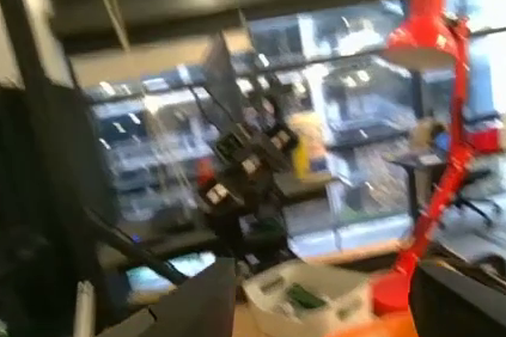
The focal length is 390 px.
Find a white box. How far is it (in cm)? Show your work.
Location: (337, 283)
Opposite edges: (258, 326), (367, 279)
Span in pixels = √((367 − 258)² + (326 − 279)²) = 119 px
Physical span ≈ 20.2 cm
Distance = focal length × physical span / span in pixels = 390 × 20.2 / 119 = 66.2 cm
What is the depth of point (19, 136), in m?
2.52
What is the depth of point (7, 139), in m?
2.44
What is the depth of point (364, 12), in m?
3.61
